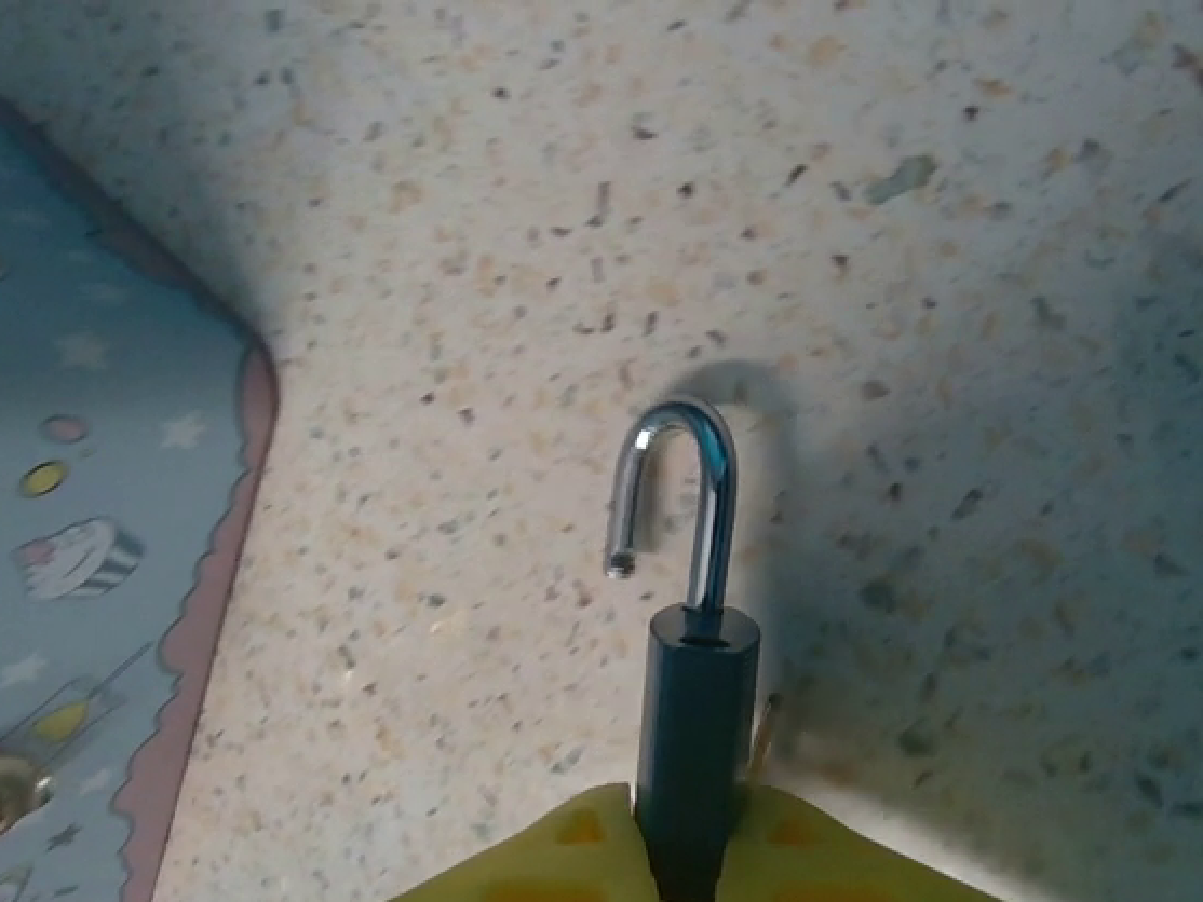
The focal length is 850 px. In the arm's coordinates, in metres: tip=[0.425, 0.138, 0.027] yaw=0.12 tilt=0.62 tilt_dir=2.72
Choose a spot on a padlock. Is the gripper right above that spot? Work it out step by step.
Padlock: pixel (698, 702)
Spot straight below the gripper: (762, 779)
Gap right in the picture ≈ 0.004 m
Gap up in the picture ≈ 0.019 m
Picture right, in the arm's axes = (cos(yaw), sin(yaw)) = (cos(0.12), sin(0.12)) = (0.993, 0.120)
Picture up, in the arm's axes = (-sin(yaw), cos(yaw)) = (-0.120, 0.993)
Move = gap right × picture right + gap up × picture up = 0.004 × (0.993, 0.120) + 0.019 × (-0.120, 0.993) = (0.002, 0.019) m
Target = tip + move = (0.425, 0.138) + (0.002, 0.019) = (0.427, 0.157) m
Distance to move = √(0.002² + 0.019²) = 0.019 m
Lined up (within 0.02 m)? 0.019 < 0.02, so yes
